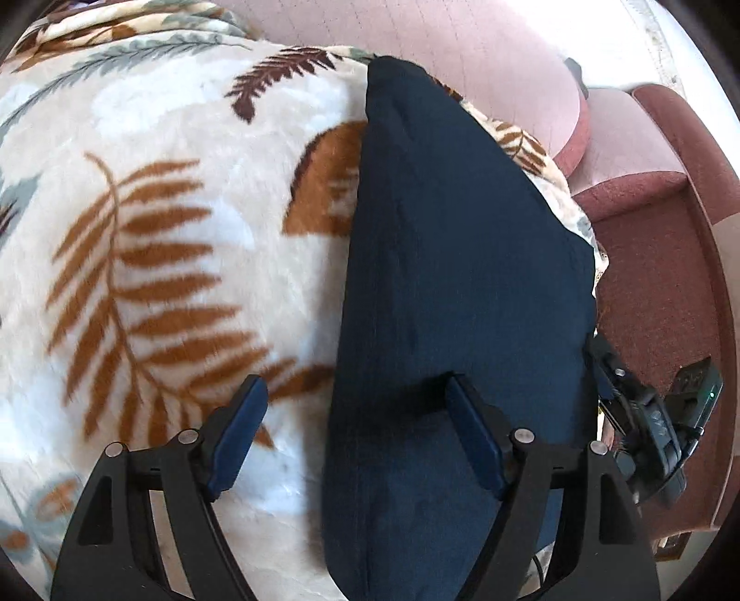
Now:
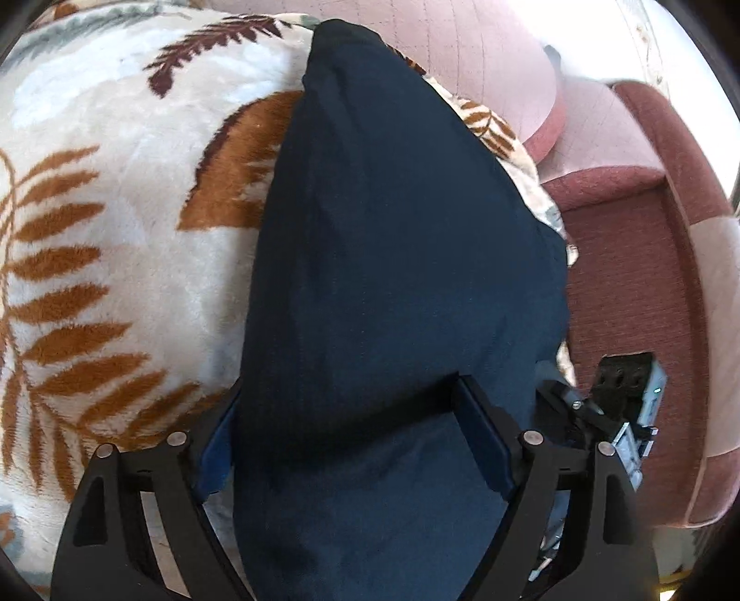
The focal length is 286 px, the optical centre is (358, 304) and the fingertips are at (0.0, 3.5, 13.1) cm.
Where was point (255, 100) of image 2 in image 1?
[327, 129]
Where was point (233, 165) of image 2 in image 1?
[318, 184]
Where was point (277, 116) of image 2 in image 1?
[347, 143]
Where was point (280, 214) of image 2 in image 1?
[366, 226]
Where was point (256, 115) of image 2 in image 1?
[330, 142]
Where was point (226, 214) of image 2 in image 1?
[317, 224]
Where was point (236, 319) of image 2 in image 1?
[329, 308]
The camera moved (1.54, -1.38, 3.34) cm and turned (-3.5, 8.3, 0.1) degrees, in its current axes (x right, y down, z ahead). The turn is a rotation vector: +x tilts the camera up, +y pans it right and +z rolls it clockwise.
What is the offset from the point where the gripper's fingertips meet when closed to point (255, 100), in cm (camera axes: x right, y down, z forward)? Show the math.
Match in image 1: (327, 129)
Lens distortion: too large to triangulate
Depth by eye ≈ 14.0 cm
Right of the camera ≈ -6.6 cm
Down from the camera ≈ -13.1 cm
From the fingertips = (right, down, depth) − fingertips = (-6.6, -13.1, 14.0) − (0.0, 3.5, 13.1) = (-6.6, -16.6, 0.9) cm
Between the fingers? no
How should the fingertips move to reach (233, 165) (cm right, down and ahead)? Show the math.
Match in image 1: (318, 184)
Lens distortion: too large to triangulate
Depth by eye ≈ 12.3 cm
Right of the camera ≈ -6.4 cm
Down from the camera ≈ -7.1 cm
From the fingertips = (right, down, depth) − fingertips = (-6.4, -7.1, 12.3) − (0.0, 3.5, 13.1) = (-6.4, -10.6, -0.8) cm
Between the fingers? no
